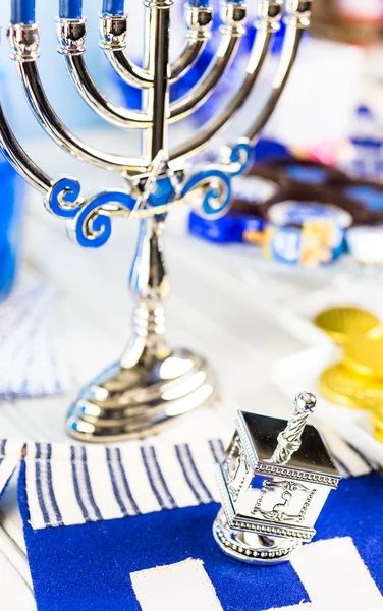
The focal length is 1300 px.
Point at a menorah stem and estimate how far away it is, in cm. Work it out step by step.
Location: (149, 295)
Edge pixels: (146, 365), (152, 217)
Apparent size = sqrt((152 - 146)^2 + (365 - 217)^2) = 148 px
Real size ≈ 7.6 cm
Depth = focal length * real size / apparent size = 1300 * 7.6 / 148 = 66.8 cm
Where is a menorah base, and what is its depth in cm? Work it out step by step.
Location: (141, 398)
Edge pixels: (66, 426), (212, 372)
Apparent size = sqrt((212 - 66)^2 + (426 - 372)^2) = 156 px
Real size ≈ 8.0 cm
Depth = focal length * real size / apparent size = 1300 * 8.0 / 156 = 66.7 cm
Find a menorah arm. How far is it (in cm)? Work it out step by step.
Location: (63, 131)
Edge pixels: (17, 67), (141, 171)
Apparent size = sqrt((141 - 17)^2 + (171 - 67)^2) = 162 px
Real size ≈ 7.5 cm
Depth = focal length * real size / apparent size = 1300 * 7.5 / 162 = 60.2 cm
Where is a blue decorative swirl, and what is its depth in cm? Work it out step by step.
Location: (99, 218)
Edge pixels: (76, 241), (123, 191)
Apparent size = sqrt((123 - 76)^2 + (241 - 191)^2) = 69 px
Real size ≈ 3.3 cm
Depth = focal length * real size / apparent size = 1300 * 3.3 / 69 = 62.2 cm
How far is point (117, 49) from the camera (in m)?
0.597
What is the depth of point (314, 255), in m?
0.754
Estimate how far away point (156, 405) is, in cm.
67.2
